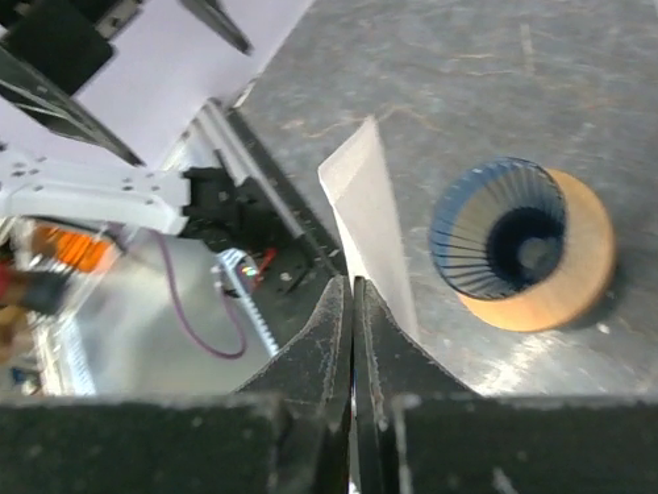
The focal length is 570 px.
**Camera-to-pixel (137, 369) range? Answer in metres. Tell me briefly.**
I'd say 0.903 meters.

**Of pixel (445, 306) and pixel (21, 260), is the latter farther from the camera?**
Yes.

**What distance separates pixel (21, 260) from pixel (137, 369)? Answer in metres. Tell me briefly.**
Best guess: 0.425 meters.

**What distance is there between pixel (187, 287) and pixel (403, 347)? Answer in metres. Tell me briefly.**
roughly 0.810 meters

